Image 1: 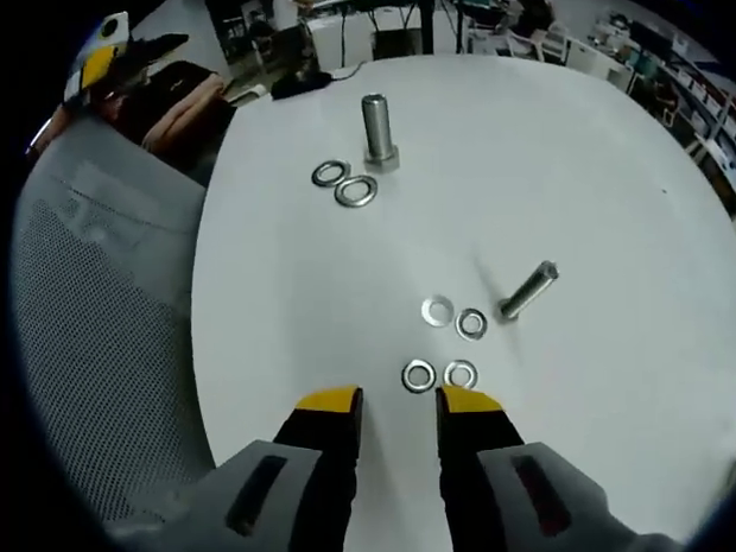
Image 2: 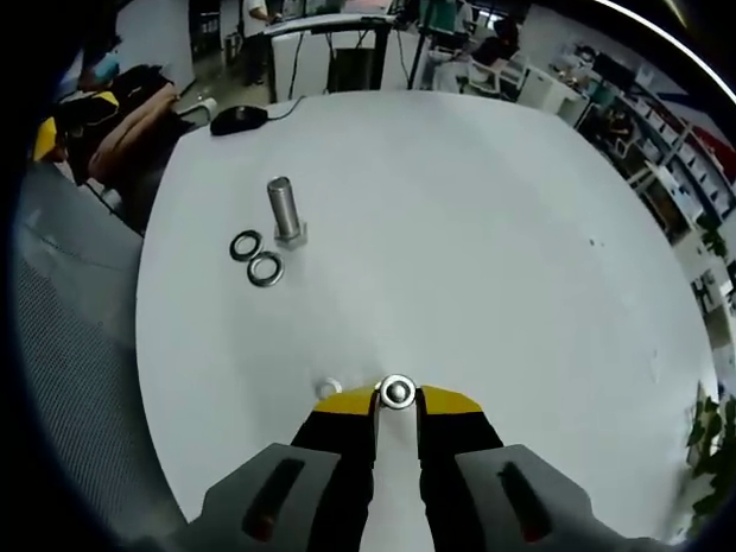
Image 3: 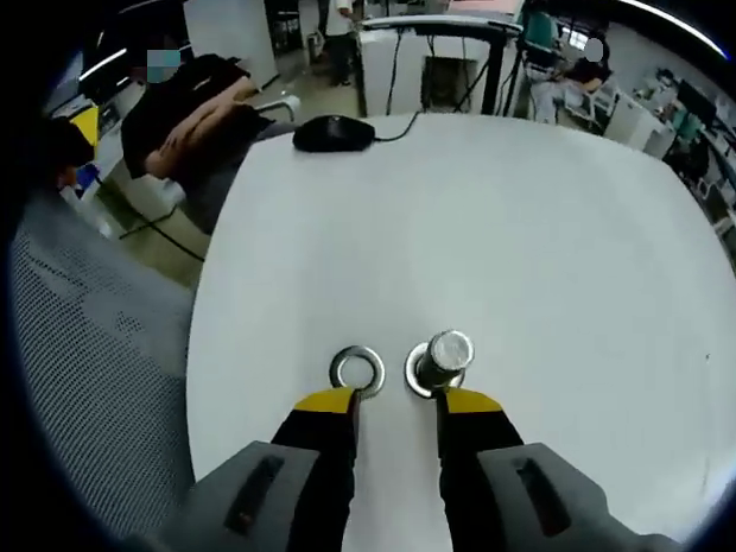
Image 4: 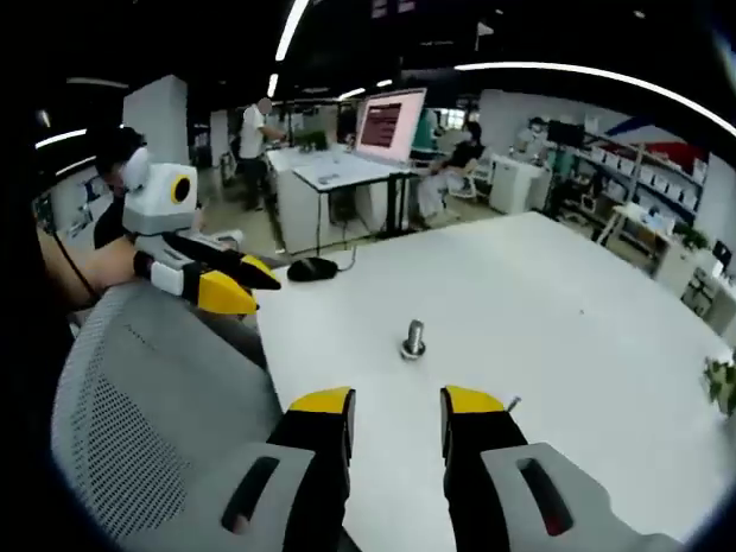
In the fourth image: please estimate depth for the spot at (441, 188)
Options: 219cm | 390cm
219cm
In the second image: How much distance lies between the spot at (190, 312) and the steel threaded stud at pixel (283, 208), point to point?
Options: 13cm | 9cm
13cm
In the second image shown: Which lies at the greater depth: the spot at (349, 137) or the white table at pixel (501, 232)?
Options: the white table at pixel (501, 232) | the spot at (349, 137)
the spot at (349, 137)
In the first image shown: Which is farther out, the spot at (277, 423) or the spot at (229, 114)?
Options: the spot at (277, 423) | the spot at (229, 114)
the spot at (229, 114)
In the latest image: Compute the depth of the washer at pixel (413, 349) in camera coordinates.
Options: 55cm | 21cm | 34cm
34cm
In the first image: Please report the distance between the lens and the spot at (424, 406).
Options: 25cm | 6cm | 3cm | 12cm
12cm
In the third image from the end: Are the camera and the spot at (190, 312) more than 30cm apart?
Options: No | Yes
No
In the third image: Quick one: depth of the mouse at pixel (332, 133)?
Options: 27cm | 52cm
27cm
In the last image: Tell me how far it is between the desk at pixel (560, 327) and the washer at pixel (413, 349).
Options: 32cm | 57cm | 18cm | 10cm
32cm
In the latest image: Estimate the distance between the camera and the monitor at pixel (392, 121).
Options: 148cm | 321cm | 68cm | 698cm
68cm
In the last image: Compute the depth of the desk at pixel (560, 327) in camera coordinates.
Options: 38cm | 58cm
38cm
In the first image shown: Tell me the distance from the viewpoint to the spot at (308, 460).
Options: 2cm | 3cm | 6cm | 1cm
6cm
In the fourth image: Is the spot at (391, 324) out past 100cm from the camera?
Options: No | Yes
No
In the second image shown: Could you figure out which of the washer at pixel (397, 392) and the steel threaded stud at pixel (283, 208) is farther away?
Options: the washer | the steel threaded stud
the steel threaded stud
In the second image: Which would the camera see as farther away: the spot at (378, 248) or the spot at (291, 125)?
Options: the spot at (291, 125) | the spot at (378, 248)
the spot at (291, 125)
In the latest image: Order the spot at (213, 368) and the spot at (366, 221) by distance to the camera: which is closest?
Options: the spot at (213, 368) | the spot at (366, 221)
the spot at (213, 368)
